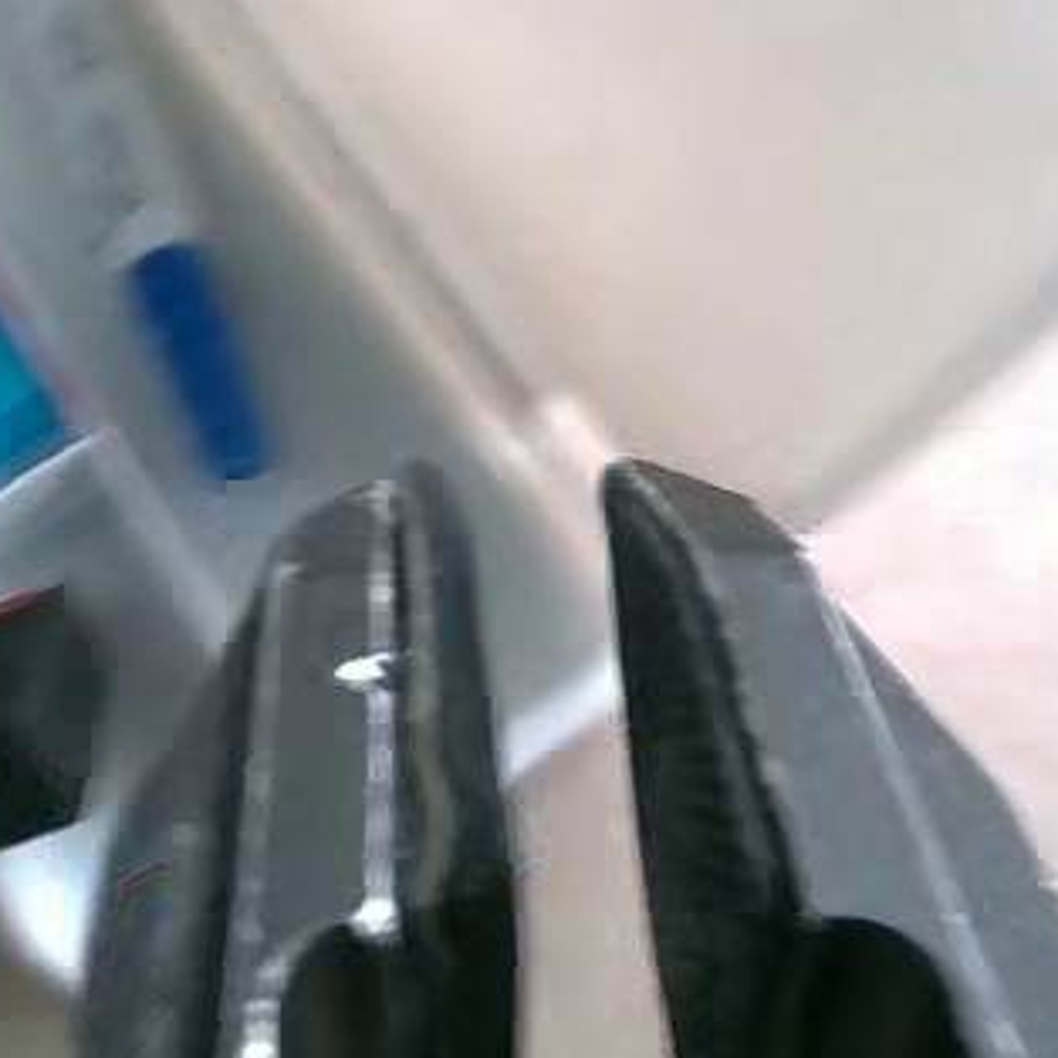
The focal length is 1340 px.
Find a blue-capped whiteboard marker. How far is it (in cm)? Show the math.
Pixel: (69, 35)
Opposite edges: (63, 143), (149, 112)
Size in the image = √((149 - 63)² + (143 - 112)²) = 91 px
Actual size ≈ 1.4 cm
Depth = focal length × actual size / size in the image = 1340 × 1.4 / 91 = 20.6 cm
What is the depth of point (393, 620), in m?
0.073
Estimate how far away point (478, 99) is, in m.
0.165
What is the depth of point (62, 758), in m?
0.160
